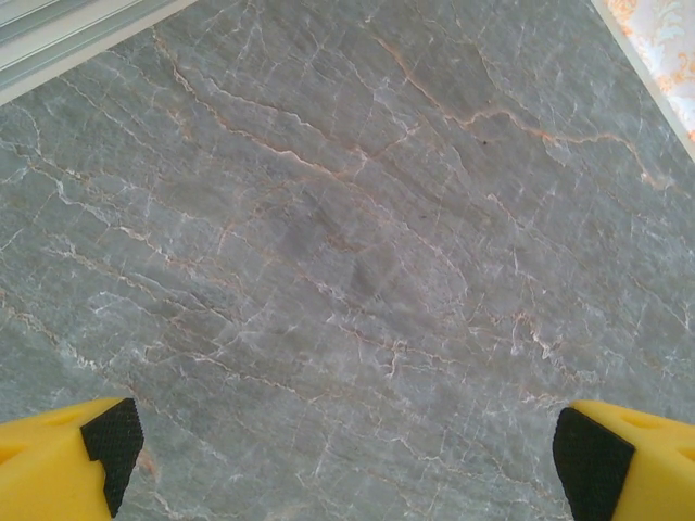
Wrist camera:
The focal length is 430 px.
Which object lies further away from the lens, the point at (55, 250) or the point at (470, 323)?

the point at (470, 323)

Which object lies further away from the lens, the point at (136, 28) or the point at (538, 302)?

the point at (538, 302)

What is the direct line distance between the marbled table at (326, 217) and the point at (136, 28)? A rough figure will do. Write numbers in words.

fourteen centimetres

Need depth of the marbled table at (326, 217) from the camera. A rough figure will do. Write numbers in words.

twenty-four centimetres

Report the depth value at the point at (29, 68). A rough figure will do. Write numbers in words.

twenty-one centimetres

What depth does the camera see the point at (235, 269) at? A rough figure will do. Write numbers in words.

twenty-three centimetres

